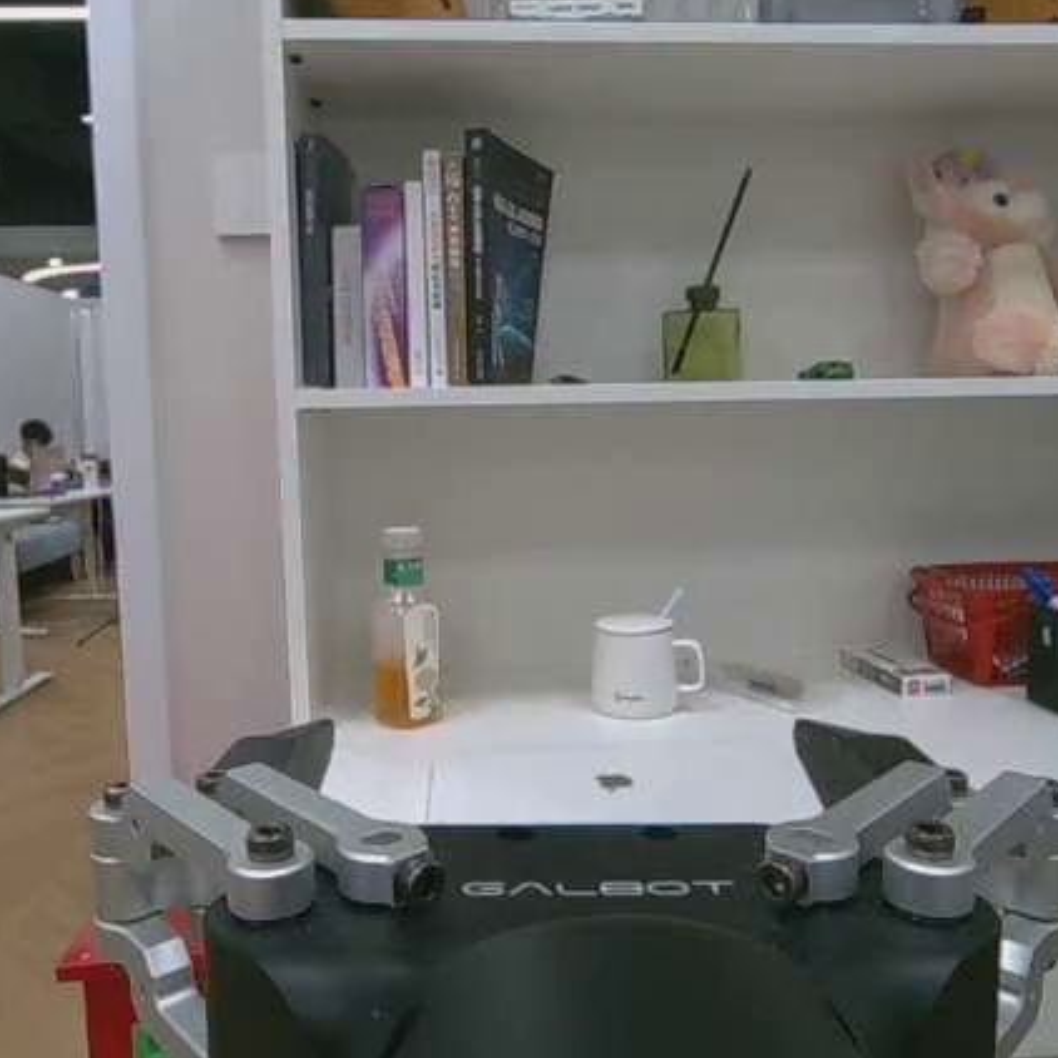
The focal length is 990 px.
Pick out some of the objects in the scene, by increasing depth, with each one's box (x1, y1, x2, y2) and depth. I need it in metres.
book: [421, 148, 449, 389], 0.987 m
book: [444, 150, 469, 386], 0.994 m
book: [361, 186, 409, 389], 0.996 m
book: [296, 133, 354, 386], 0.999 m
book: [404, 181, 429, 389], 1.003 m
white mug: [592, 614, 707, 720], 1.016 m
book: [331, 226, 366, 389], 1.021 m
book: [464, 128, 554, 384], 1.056 m
small white box: [840, 647, 953, 699], 1.081 m
green reed diffuser: [662, 165, 752, 381], 1.151 m

